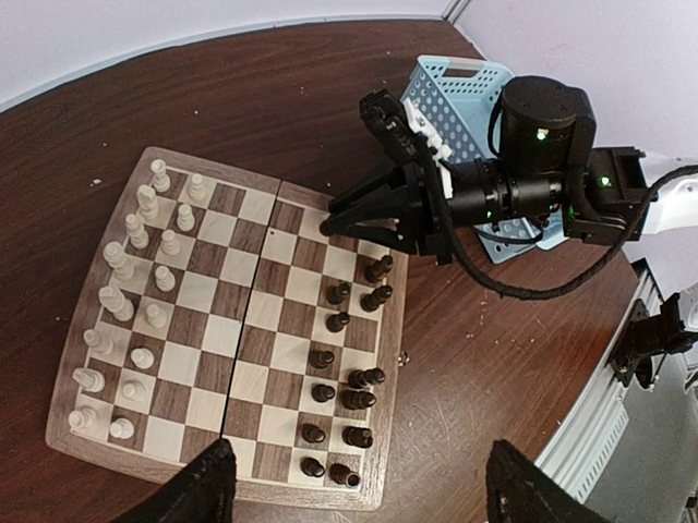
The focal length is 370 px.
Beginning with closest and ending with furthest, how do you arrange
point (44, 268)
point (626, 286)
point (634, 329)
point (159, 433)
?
point (159, 433) → point (44, 268) → point (634, 329) → point (626, 286)

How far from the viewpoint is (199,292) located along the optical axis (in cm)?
28.4

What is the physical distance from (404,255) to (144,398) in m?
0.274

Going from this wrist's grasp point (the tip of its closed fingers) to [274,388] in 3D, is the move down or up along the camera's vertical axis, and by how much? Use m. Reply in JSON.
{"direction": "down", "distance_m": 0.040}

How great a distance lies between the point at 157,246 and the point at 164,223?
0.022m

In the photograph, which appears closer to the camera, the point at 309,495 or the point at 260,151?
the point at 309,495

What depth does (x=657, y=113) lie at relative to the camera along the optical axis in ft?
1.608

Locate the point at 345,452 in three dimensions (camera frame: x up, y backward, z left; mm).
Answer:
(-151, -283, 12)

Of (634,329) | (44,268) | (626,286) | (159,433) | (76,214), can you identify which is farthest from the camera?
(626,286)

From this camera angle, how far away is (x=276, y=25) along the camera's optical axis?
0.475 m

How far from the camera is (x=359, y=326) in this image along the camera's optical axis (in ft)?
1.076

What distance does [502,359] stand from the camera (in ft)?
1.331

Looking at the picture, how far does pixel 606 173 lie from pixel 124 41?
573 millimetres

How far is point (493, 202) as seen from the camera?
282 millimetres

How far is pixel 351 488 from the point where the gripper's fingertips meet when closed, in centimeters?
22.1

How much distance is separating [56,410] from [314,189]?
1.081 feet

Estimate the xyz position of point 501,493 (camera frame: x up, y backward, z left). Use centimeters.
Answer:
(-5.8, -8.0, -3.8)

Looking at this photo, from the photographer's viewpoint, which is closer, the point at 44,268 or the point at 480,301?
the point at 44,268

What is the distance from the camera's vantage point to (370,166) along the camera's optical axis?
16.91 inches

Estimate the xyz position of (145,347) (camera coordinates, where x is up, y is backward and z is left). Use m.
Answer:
(-0.059, -0.253, 0.168)

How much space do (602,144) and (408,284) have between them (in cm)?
57.3

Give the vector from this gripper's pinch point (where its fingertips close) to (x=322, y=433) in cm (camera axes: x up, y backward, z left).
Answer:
(-6.9, -16.7, 2.9)

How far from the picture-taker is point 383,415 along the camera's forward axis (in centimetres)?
30.7

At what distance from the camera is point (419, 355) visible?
36.7 centimetres

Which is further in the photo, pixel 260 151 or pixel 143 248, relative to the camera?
pixel 260 151

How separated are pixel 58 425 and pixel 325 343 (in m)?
0.239

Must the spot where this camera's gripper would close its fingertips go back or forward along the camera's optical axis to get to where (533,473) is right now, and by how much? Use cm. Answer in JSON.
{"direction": "back", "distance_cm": 2.2}
